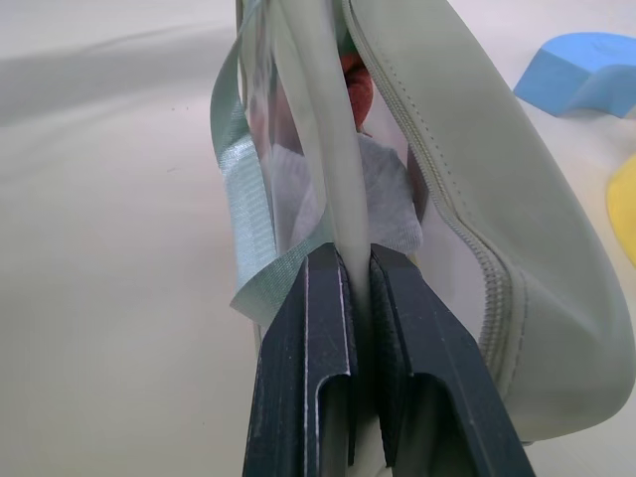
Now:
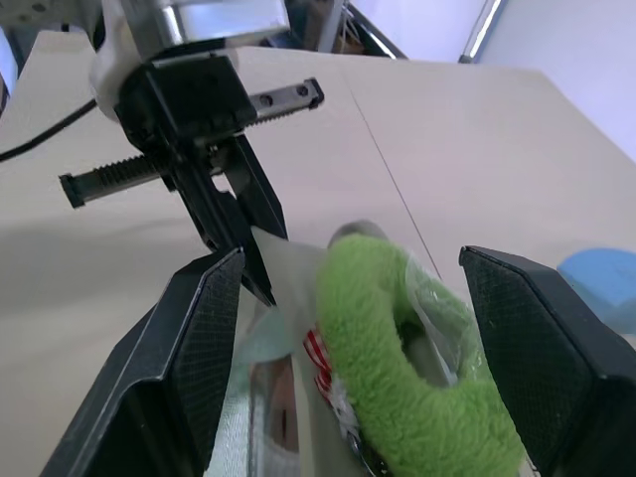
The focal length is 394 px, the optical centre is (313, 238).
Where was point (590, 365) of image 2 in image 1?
on the gripper
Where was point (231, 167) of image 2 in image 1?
out of view
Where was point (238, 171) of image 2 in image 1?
out of view
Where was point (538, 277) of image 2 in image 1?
on the gripper
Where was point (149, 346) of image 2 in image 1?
on the gripper
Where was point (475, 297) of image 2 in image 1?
on the gripper
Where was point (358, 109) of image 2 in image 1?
out of view
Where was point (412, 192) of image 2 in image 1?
hidden
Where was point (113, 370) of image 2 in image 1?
on the gripper
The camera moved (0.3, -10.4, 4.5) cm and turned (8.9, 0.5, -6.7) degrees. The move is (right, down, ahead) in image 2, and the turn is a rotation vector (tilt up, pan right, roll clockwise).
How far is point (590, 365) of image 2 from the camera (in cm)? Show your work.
Same point in image 1: it moves with the camera, so can't triangulate
Estimated depth ≈ 5.7 cm
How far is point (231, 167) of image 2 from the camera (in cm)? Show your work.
Same point in image 1: out of view, so can't triangulate
Estimated depth ≈ 17.7 cm
